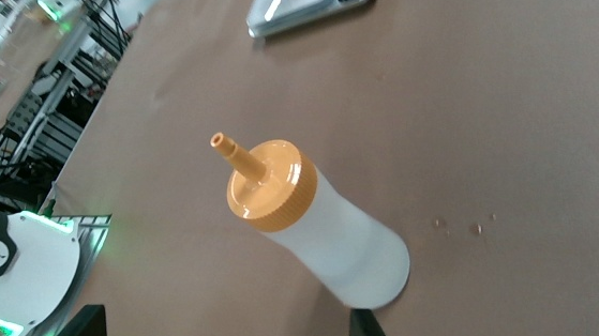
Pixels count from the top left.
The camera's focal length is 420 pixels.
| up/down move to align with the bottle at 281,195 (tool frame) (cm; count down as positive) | -3.7 |
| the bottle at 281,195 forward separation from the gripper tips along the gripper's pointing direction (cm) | 6.4 |
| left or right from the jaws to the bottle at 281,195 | right |
